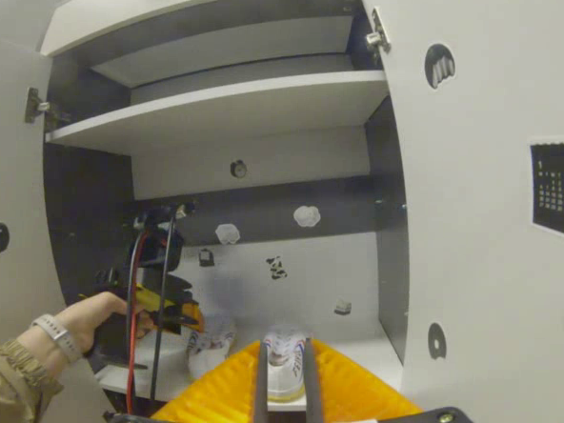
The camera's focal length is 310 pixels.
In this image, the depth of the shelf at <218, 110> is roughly 38.4 centimeters.
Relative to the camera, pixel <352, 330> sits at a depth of 53.2 centimeters.
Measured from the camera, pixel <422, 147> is 23.8 centimeters away.
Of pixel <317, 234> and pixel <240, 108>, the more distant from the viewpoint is pixel <317, 234>.
